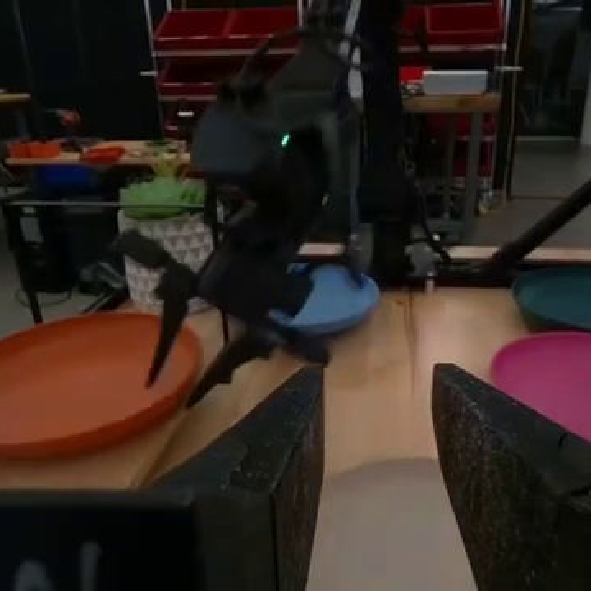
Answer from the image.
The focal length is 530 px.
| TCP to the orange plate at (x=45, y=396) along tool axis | 29.4 centimetres. |
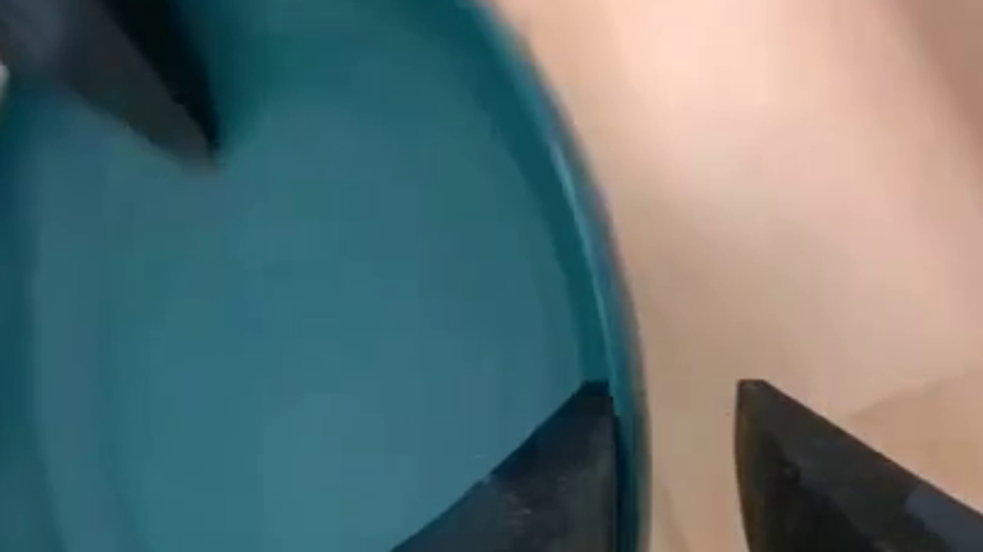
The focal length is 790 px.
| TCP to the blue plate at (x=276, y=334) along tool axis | 5.5 centimetres. |
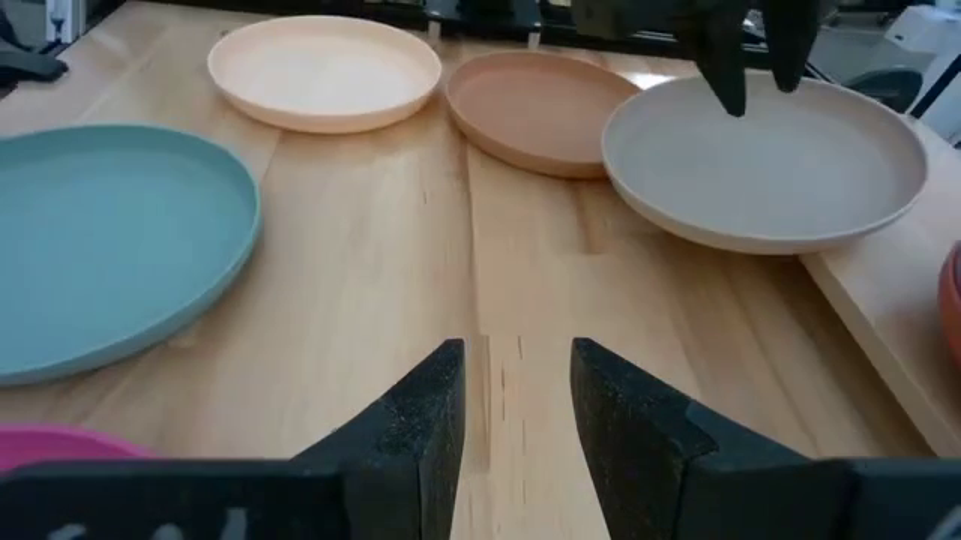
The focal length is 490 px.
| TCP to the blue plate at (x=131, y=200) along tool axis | 18.1 centimetres. |
